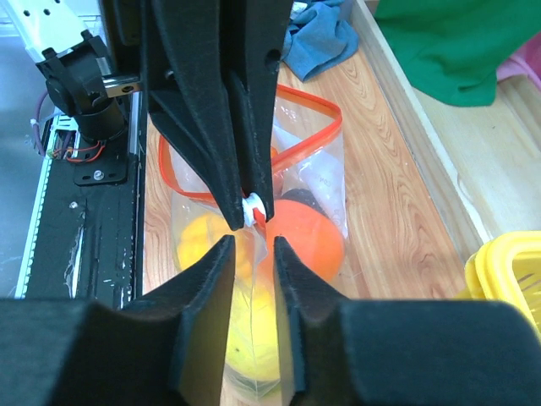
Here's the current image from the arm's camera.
In this photo, of the point at x=101, y=94 and the point at x=352, y=53, the one closer to the camera is the point at x=101, y=94.
The point at x=114, y=220 lies at roughly 43.2 centimeters from the camera.
The point at x=302, y=293 and the point at x=290, y=268 are 2.0 centimeters apart.
Checking the point at x=302, y=293 against the point at x=290, y=268, the one with less depth is the point at x=302, y=293.
In the real scene, the point at x=114, y=220 and the point at x=101, y=94 are separated by 15.9 centimeters, point to point.
The depth of the point at x=380, y=110 is 57.0 centimeters.
Relative to the camera, the point at x=441, y=342 sits at a depth of 3.1 centimeters.
